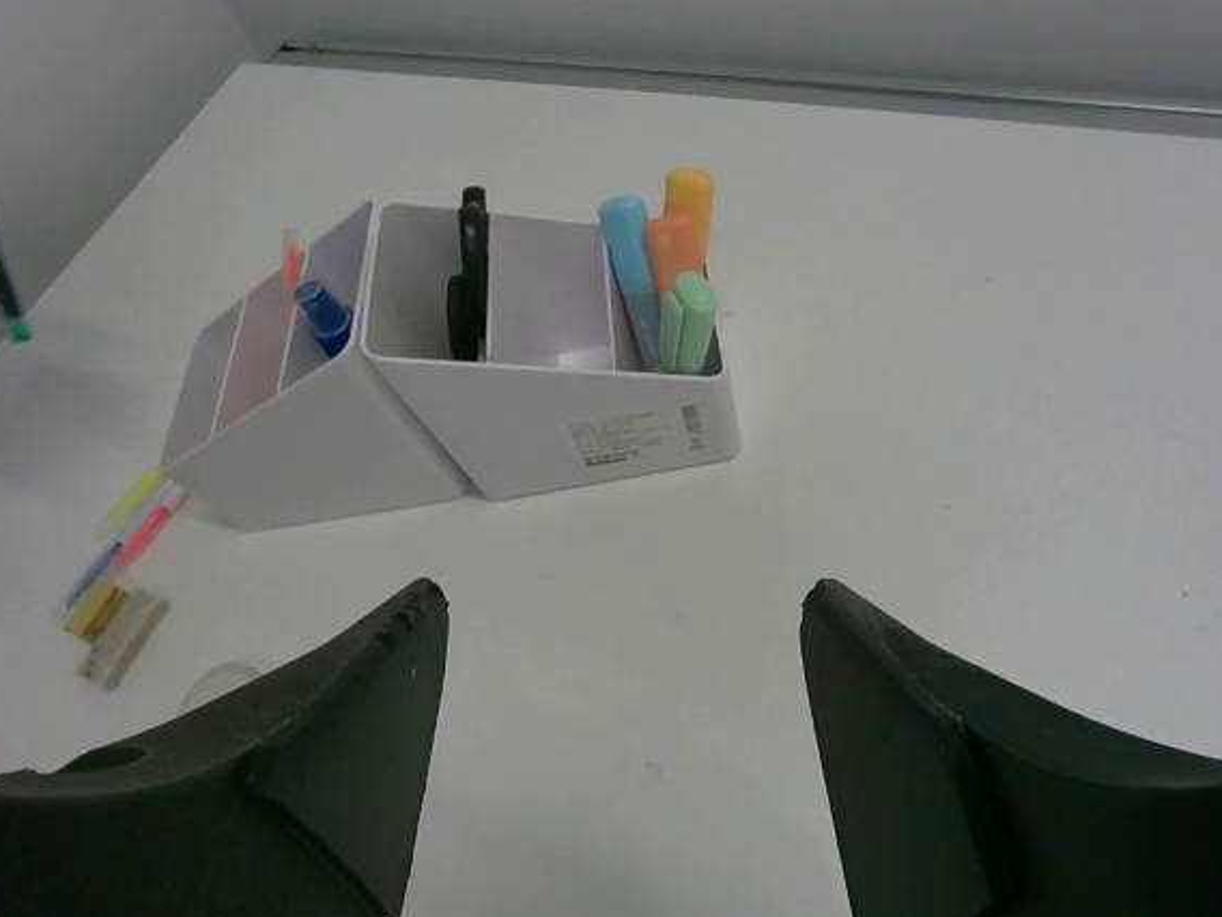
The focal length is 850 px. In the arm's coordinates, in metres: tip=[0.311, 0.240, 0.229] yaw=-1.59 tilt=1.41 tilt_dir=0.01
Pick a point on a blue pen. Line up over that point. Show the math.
Blue pen: pixel (620, 214)
Going straight down, the gripper lands at: (762, 832)
Gap right in the image ≈ -0.032 m
Gap up in the image ≈ 0.253 m
Image right, in the arm's axes = (cos(yaw), sin(yaw)) = (cos(-1.59), sin(-1.59)) = (-0.019, -1.000)
Image up, in the arm's axes = (-sin(yaw), cos(yaw)) = (1.000, -0.019)
Move = gap right * image right + gap up * image up = -0.032 * (-0.019, -1.000) + 0.253 * (1.000, -0.019) = (0.254, 0.027) m
New position = tip + move = (0.311, 0.240) + (0.254, 0.027) = (0.565, 0.267) m
Length of the move = sqrt(0.254^2 + 0.027^2) = 0.255 m
Already lined up (within 0.02 m)? 0.255 >= 0.02, so no
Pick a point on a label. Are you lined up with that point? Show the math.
Label: pixel (640, 435)
Going straight down, the gripper lands at: (762, 832)
Gap right in the image ≈ -0.039 m
Gap up in the image ≈ 0.175 m
Image right, in the arm's axes = (cos(yaw), sin(yaw)) = (cos(-1.59), sin(-1.59)) = (-0.019, -1.000)
Image up, in the arm's axes = (-sin(yaw), cos(yaw)) = (1.000, -0.019)
Move = gap right * image right + gap up * image up = -0.039 * (-0.019, -1.000) + 0.175 * (1.000, -0.019) = (0.176, 0.036) m
New position = tip + move = (0.311, 0.240) + (0.176, 0.036) = (0.487, 0.276) m
Length of the move = sqrt(0.176^2 + 0.036^2) = 0.180 m
Lined up (within 0.02 m)? 0.180 >= 0.02, so no
